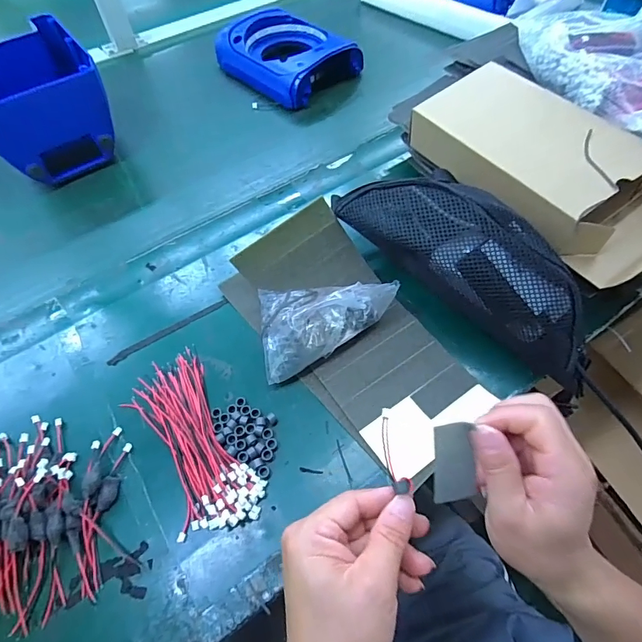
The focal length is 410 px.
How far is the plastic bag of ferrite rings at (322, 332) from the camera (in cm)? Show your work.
Edges: (257, 292), (397, 291)
True size ≈ 14.2 cm
Size in the image = √((397 - 257)² + (292 - 291)²) = 140 px
Depth = focal length · true size / size in the image = 410 · 14.2 / 140 = 41.6 cm
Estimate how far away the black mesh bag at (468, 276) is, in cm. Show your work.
Edges: (332, 197), (581, 391)
True size ≈ 32.2 cm
Size in the image = √((581 - 332)² + (391 - 197)²) = 316 px
Depth = focal length · true size / size in the image = 410 · 32.2 / 316 = 41.8 cm
